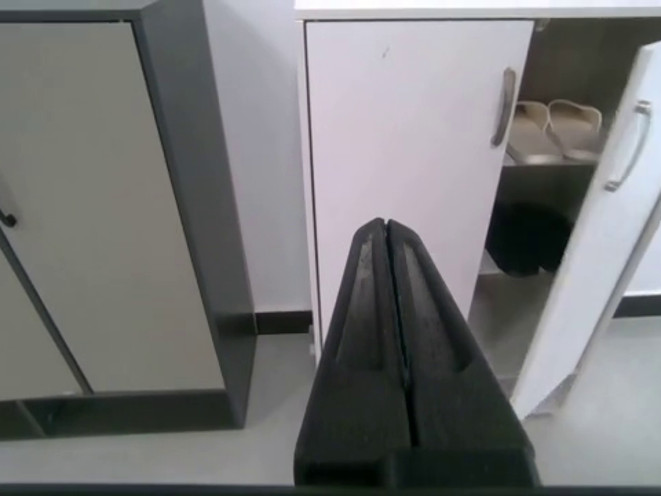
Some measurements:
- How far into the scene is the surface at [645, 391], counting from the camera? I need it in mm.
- 903 millimetres
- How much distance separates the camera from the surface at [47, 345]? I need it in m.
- 0.715 metres
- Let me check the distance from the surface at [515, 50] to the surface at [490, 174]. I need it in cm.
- 14.2 centimetres
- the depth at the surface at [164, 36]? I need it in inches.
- 19.7 inches
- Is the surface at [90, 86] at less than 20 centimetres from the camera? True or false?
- false
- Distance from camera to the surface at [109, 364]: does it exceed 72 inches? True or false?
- false
